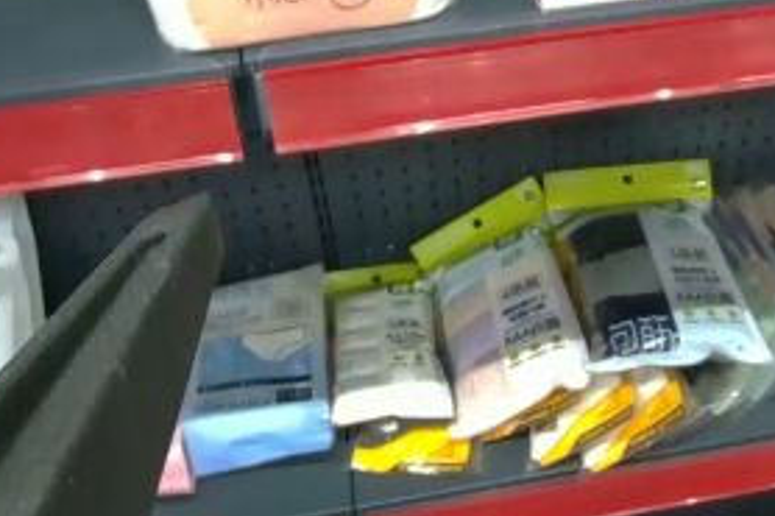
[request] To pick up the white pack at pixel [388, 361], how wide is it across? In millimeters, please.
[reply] Approx. 87 mm
